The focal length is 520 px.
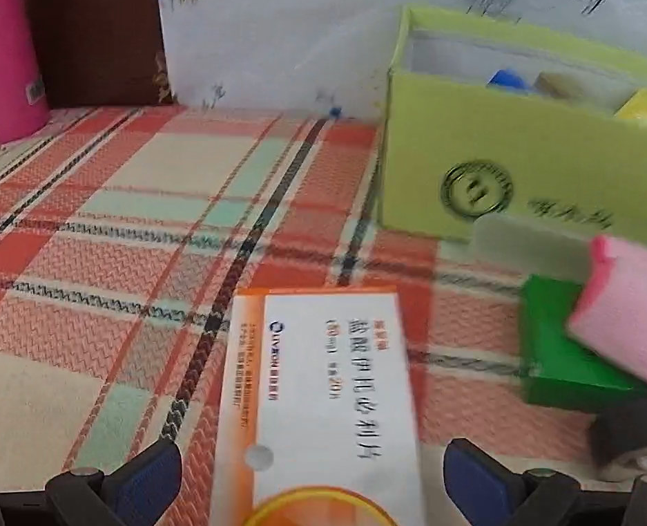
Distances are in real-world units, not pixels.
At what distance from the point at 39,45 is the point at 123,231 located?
0.273 metres

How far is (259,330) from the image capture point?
19.1 cm

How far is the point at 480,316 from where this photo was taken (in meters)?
0.226

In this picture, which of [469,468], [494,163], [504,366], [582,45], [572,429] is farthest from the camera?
[582,45]

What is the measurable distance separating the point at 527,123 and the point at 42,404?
0.240 m

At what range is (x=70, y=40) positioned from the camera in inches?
15.13

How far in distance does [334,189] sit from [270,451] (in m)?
0.178

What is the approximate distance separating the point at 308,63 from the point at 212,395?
0.907ft

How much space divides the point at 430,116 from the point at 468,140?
2.1cm

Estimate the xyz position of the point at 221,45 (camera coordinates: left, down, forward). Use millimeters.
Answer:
(78, -172, 372)

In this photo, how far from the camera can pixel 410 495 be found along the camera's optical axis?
0.468 ft

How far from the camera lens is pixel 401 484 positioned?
14.5 cm

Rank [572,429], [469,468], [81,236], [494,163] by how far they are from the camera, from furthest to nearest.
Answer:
[81,236]
[494,163]
[572,429]
[469,468]

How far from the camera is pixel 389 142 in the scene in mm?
236

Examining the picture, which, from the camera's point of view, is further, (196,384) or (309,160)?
(309,160)

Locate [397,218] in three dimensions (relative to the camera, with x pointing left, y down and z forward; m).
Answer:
(-0.038, -0.023, 0.263)

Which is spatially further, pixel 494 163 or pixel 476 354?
pixel 494 163

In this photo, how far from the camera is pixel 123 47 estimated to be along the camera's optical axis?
38.4 cm

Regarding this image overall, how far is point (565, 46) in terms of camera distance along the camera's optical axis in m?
0.318

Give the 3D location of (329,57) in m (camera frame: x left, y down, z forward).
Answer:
(-0.005, -0.157, 0.368)

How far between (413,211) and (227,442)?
15.3cm

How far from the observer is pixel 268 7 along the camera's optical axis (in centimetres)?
34.7

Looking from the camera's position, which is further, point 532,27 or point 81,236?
point 532,27
